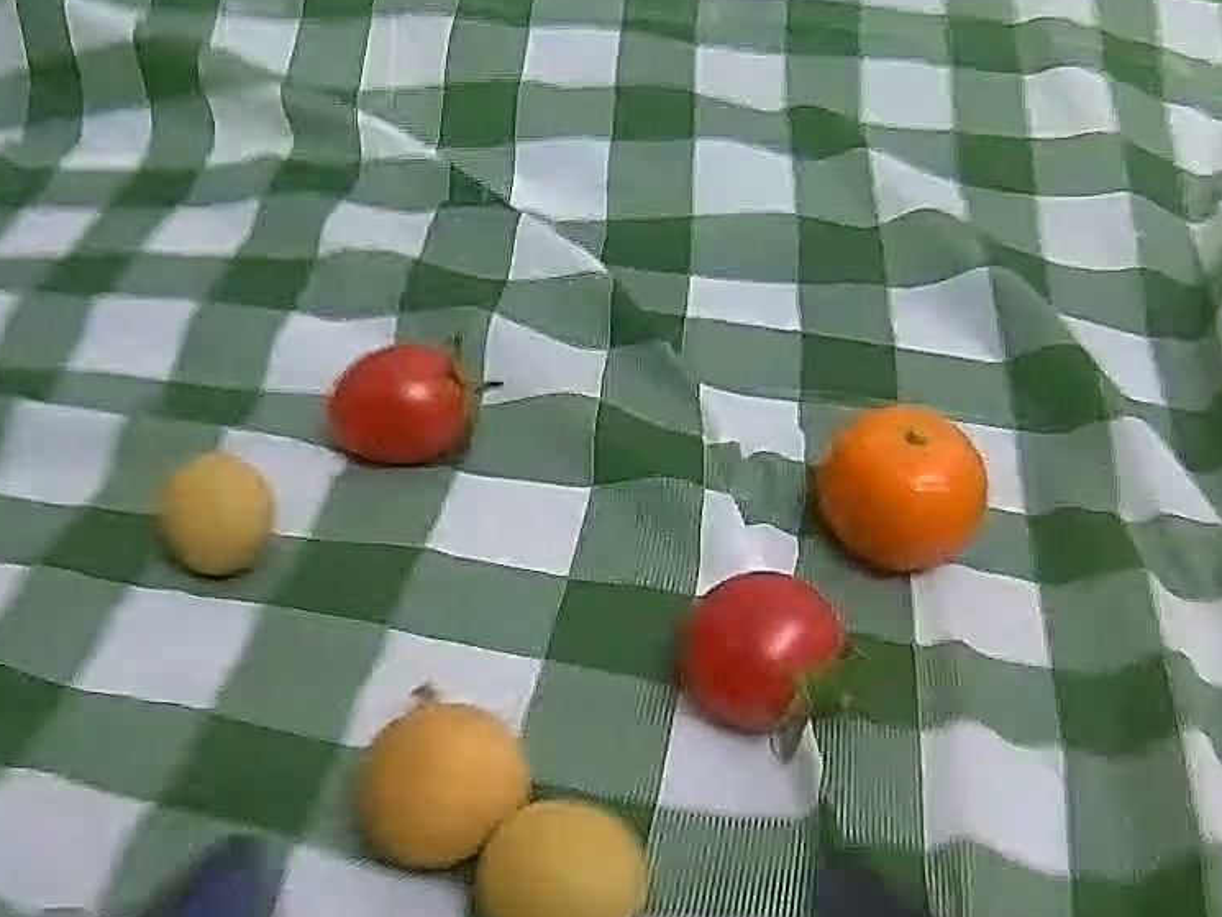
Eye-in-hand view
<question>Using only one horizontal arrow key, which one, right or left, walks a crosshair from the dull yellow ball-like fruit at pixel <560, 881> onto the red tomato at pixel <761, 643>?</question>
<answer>Right.</answer>
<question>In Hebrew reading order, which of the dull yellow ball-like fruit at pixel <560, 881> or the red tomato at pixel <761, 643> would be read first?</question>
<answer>The red tomato.</answer>
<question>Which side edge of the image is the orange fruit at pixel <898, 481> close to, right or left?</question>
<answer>Right.</answer>
